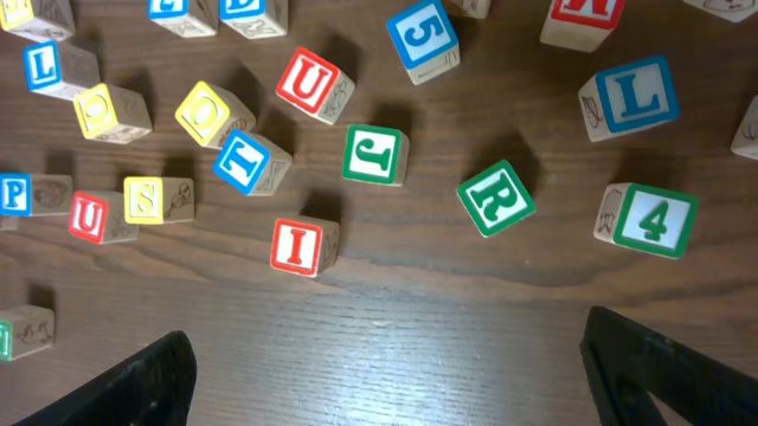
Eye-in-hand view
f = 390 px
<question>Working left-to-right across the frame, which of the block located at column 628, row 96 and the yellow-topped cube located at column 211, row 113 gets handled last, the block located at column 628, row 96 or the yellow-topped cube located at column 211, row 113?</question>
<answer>the block</answer>
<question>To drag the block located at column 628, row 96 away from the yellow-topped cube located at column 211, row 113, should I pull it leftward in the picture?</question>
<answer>no</answer>
